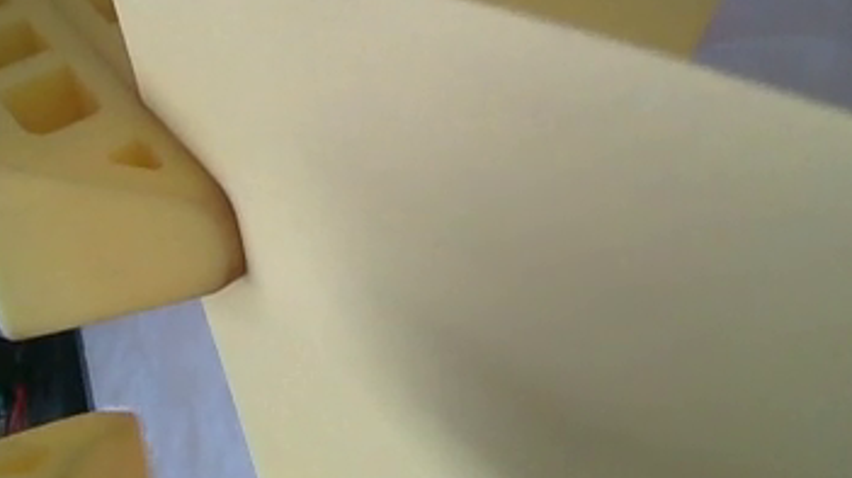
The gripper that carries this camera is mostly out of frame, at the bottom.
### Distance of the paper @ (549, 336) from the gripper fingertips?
approx. 26 mm

